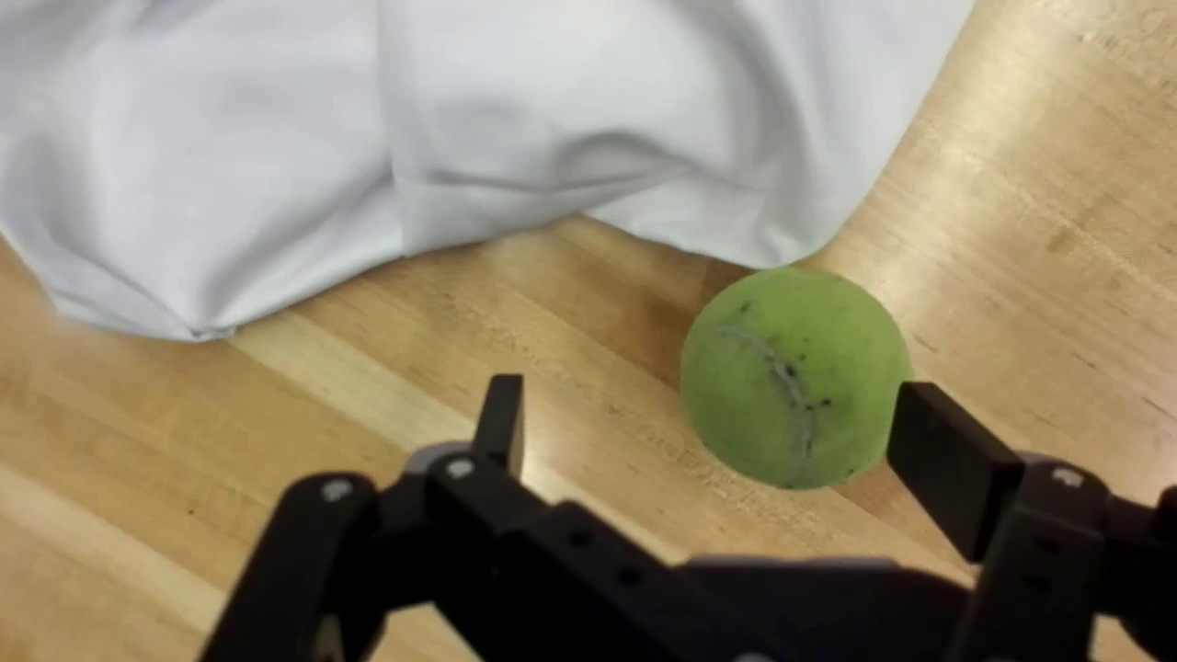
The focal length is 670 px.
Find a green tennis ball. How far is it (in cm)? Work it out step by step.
Pixel: (794, 350)
Opposite edges: (755, 478), (828, 274)
Apparent size = √((828 - 755)² + (478 - 274)²) = 217 px
Actual size ≈ 5.8 cm
Depth = focal length × actual size / apparent size = 670 × 5.8 / 217 = 17.9 cm
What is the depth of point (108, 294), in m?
0.23
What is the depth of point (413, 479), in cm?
11.6
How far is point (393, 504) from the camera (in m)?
0.11
